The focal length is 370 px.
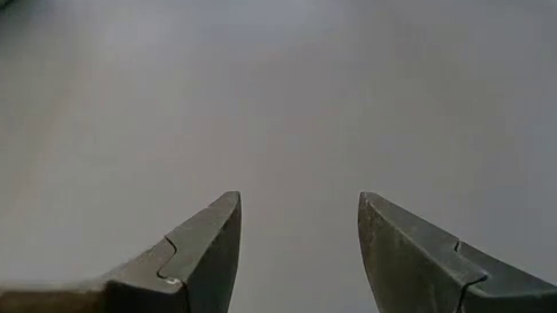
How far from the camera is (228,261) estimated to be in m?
0.085

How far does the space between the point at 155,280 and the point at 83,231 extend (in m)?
0.243

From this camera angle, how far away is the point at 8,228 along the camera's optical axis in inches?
10.57

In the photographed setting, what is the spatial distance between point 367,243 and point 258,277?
16.5 cm

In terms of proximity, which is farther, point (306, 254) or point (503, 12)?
point (503, 12)

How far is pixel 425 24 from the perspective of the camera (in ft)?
1.029

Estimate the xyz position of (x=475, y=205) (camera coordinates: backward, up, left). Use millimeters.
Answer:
(-259, -33, -135)

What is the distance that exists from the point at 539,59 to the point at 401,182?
15.7 cm

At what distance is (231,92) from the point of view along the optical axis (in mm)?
299

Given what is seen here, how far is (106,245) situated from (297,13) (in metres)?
0.243

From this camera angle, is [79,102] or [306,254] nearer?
[306,254]

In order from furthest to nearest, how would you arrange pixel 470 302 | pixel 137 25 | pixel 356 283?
pixel 137 25, pixel 356 283, pixel 470 302

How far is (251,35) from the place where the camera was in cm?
31.9

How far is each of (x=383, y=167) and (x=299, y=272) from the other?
95 millimetres

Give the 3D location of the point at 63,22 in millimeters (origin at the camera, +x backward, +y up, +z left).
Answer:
(-334, 124, 199)

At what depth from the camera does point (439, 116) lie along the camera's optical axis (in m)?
0.283

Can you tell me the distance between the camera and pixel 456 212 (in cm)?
25.7

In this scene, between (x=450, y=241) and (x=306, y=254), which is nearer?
(x=450, y=241)

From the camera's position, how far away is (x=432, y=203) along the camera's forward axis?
10.25 inches

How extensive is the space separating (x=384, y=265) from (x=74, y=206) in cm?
25.5

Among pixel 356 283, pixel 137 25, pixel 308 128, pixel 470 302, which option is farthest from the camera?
pixel 137 25

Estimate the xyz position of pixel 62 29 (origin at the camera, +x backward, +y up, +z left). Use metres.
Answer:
(-0.331, 0.117, 0.198)

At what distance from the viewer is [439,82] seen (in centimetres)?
29.4
